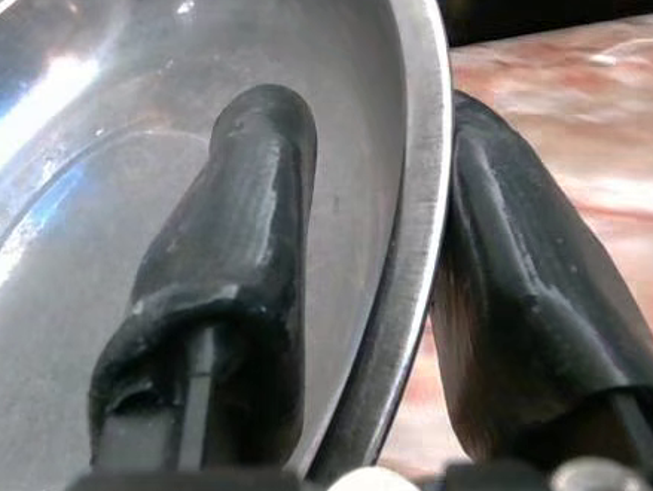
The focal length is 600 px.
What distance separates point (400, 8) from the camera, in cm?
About 8.9 cm.
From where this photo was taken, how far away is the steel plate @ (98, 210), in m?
About 0.164 m.
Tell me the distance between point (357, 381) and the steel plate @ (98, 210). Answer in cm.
About 11.9 cm.
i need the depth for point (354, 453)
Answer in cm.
About 6.6 cm.
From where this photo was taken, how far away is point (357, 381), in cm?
About 6.7 cm.
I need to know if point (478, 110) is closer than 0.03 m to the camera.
No.
